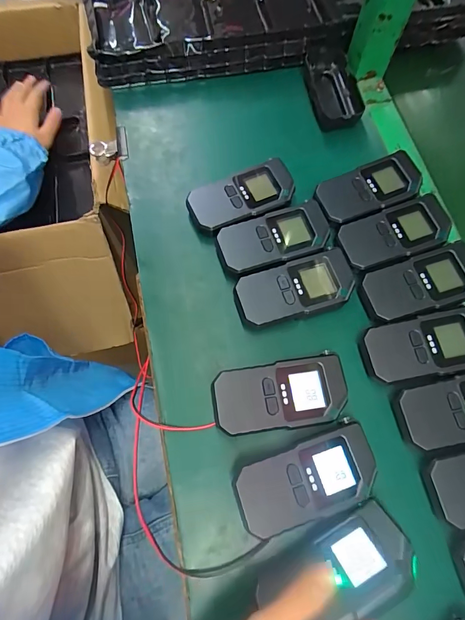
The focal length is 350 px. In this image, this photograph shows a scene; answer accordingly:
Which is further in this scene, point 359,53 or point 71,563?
point 359,53

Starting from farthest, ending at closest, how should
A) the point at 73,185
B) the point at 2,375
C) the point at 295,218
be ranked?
the point at 73,185
the point at 295,218
the point at 2,375

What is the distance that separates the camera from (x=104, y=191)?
1.518 feet

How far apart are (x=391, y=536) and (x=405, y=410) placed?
0.099 metres

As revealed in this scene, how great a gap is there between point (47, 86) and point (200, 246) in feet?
1.367

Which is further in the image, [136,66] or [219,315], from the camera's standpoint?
[136,66]

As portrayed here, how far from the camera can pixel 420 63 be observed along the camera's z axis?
0.507 m

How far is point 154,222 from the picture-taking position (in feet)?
1.255

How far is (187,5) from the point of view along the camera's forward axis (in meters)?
0.462

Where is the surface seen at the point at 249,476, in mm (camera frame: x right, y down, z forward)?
(13, 130, 276)

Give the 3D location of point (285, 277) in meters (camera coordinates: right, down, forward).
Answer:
(0.051, -0.032, 0.344)

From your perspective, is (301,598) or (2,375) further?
(2,375)

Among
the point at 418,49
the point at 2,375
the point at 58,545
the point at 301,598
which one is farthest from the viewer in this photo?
the point at 418,49

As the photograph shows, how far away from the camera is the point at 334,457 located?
29.0 centimetres

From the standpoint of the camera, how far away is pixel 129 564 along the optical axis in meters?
0.384

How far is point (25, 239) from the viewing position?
1.454 feet

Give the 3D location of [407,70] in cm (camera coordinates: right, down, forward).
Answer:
(25.6, -35.1, 51.8)

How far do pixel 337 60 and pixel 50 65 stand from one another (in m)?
0.486

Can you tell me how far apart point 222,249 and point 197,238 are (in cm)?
4.0

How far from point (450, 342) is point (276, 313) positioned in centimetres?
16.1

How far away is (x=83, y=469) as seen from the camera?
0.382m

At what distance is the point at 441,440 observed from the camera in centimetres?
29.9
